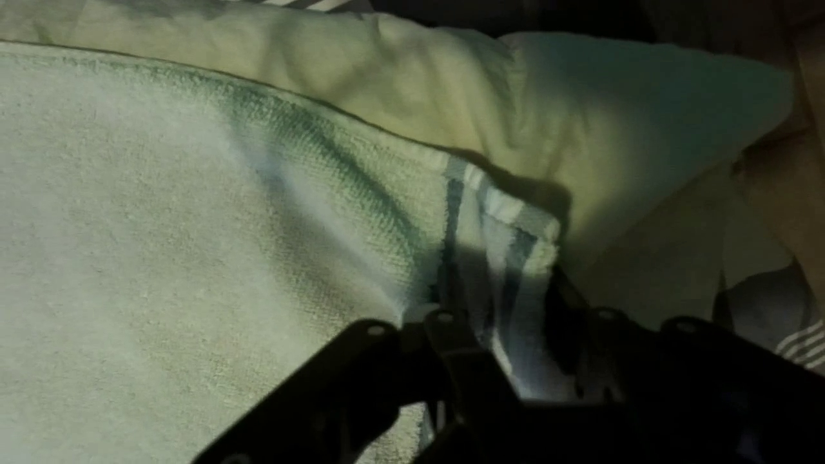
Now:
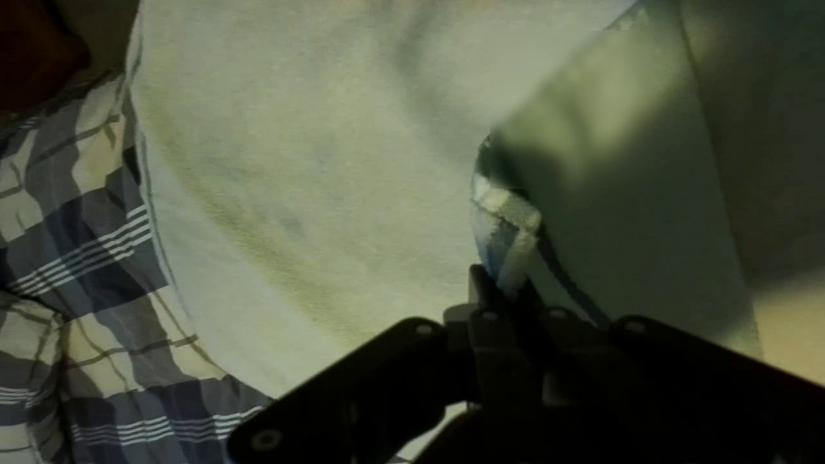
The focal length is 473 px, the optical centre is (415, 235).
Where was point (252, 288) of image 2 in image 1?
out of view
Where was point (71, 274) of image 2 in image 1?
out of view
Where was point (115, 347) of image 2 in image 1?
out of view
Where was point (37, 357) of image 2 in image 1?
out of view
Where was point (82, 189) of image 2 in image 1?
out of view
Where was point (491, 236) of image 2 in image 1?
moved
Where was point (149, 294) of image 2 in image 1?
out of view
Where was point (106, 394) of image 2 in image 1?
out of view
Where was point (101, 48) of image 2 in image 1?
out of view
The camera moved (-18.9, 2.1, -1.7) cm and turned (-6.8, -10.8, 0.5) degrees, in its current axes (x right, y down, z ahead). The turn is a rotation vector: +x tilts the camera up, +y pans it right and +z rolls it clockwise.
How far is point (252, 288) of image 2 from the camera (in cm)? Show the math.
Match in image 1: out of view, so can't triangulate
Estimated depth ≈ 39.3 cm
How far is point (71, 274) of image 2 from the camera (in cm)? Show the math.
Match in image 1: out of view, so can't triangulate
Estimated depth ≈ 68.3 cm
